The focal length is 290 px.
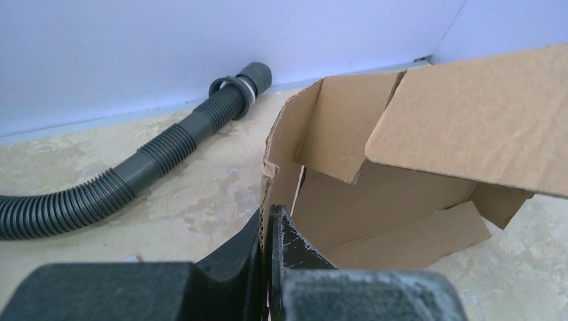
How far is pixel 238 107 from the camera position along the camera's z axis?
1.459 ft

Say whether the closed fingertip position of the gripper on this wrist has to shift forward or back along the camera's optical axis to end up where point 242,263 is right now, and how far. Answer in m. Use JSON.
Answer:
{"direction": "back", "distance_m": 0.072}

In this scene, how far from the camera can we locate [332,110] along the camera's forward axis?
164 millimetres

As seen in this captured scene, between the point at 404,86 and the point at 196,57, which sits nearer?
the point at 404,86

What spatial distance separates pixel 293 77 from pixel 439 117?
47.2 centimetres

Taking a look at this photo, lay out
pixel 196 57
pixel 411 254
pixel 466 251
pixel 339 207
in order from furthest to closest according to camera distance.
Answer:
pixel 196 57
pixel 466 251
pixel 411 254
pixel 339 207

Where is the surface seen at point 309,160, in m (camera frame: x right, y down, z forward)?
(0.013, -0.001, 0.170)

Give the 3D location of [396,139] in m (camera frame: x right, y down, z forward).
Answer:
(0.050, -0.011, 0.133)

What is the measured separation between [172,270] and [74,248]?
367 millimetres

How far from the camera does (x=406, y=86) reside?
0.449ft

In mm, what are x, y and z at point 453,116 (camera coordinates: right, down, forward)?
(70, -20, 121)

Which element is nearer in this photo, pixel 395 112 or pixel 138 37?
pixel 395 112

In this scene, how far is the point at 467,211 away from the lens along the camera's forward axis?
15.18 inches

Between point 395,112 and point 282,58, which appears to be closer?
point 395,112

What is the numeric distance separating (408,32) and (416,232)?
485 millimetres

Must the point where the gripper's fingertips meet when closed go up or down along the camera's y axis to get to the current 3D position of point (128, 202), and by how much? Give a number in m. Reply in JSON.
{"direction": "down", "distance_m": 0.024}

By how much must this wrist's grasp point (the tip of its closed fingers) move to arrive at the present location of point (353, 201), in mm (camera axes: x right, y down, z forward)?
(64, 9, 100)

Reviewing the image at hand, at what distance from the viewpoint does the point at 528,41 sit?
0.559 metres

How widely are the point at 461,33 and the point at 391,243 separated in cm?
59.5

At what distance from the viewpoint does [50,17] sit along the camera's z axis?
1.094 ft

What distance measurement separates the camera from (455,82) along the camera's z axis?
12.4 centimetres

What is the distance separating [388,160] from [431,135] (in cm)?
2.1

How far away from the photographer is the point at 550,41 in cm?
53.2

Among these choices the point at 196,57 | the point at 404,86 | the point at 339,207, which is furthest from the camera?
the point at 196,57

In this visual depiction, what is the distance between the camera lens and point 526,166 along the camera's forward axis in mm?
102

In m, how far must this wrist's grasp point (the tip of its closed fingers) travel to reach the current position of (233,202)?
0.241

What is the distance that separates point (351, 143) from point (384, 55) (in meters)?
0.586
